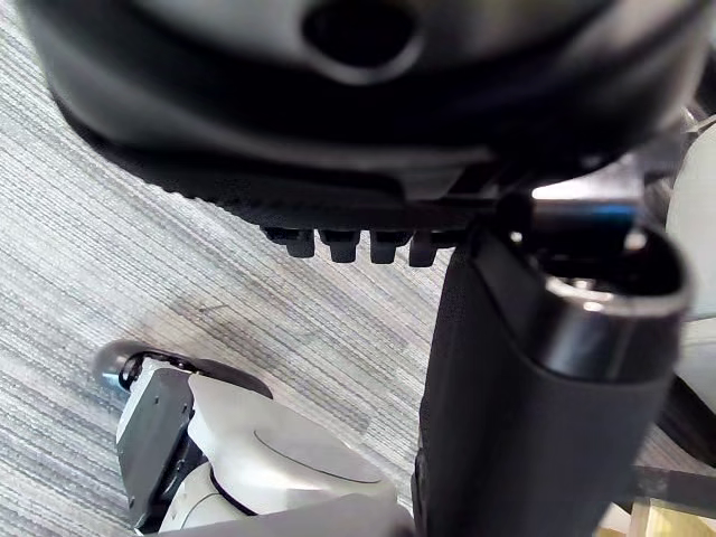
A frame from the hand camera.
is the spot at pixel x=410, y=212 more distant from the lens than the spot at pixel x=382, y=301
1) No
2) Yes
1
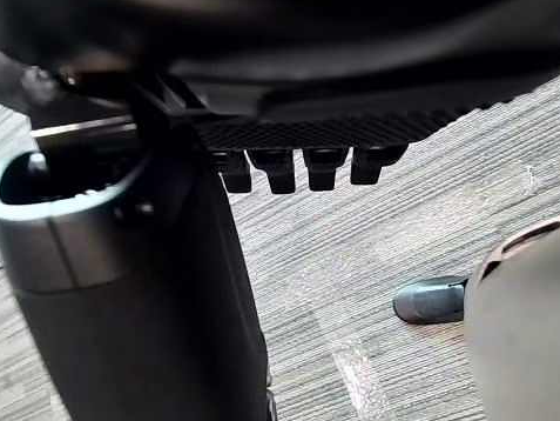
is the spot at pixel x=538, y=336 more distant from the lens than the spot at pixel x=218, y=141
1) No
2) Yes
2
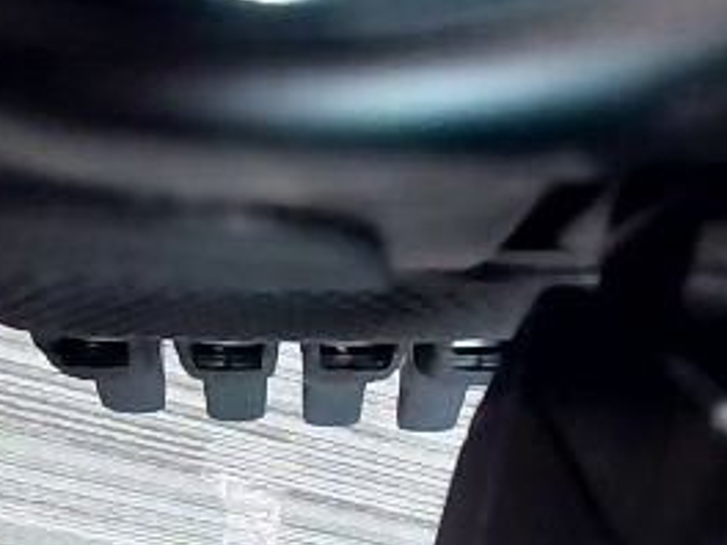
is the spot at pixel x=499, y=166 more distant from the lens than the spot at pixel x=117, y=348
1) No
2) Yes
1
